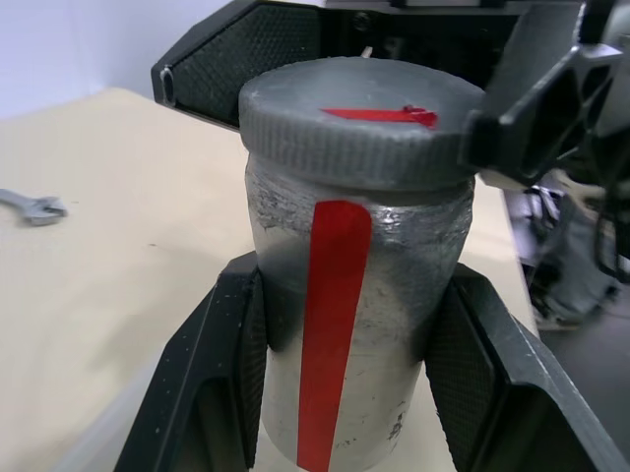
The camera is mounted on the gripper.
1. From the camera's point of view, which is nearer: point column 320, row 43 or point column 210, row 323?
Point column 210, row 323
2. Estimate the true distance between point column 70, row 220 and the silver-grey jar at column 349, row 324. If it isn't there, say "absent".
~15.6 inches
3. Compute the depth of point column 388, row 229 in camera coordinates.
~2.4 inches
